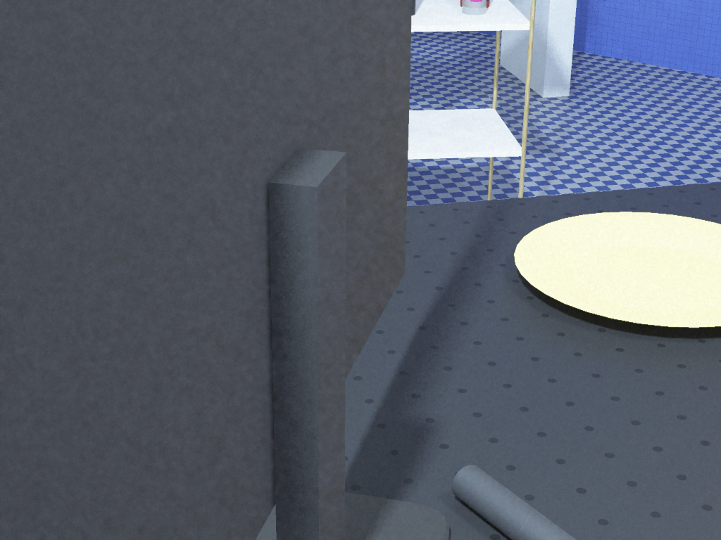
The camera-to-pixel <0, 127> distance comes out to 374 mm.
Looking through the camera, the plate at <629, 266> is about 1220 mm away.
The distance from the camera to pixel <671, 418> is 969 mm.
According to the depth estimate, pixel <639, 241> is 1273 mm from the camera.
